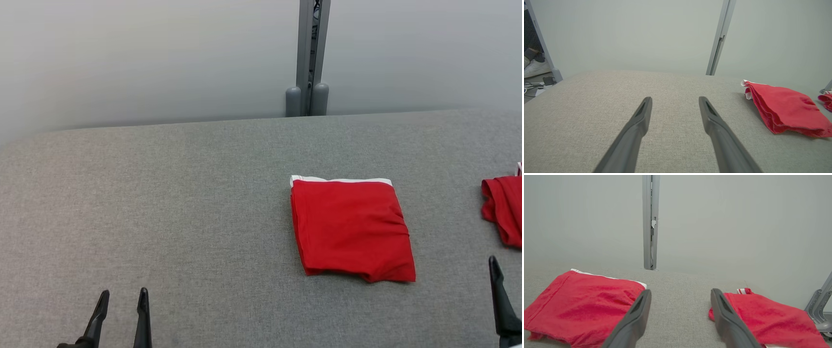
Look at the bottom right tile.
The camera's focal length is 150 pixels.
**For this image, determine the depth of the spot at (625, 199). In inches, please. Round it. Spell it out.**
twenty-seven inches

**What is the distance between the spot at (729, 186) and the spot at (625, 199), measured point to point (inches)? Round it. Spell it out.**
eighteen inches

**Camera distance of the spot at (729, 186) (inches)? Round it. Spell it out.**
twenty-seven inches

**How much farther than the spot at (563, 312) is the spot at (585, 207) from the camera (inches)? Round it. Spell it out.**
nineteen inches

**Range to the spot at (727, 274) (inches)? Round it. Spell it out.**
thirty-two inches

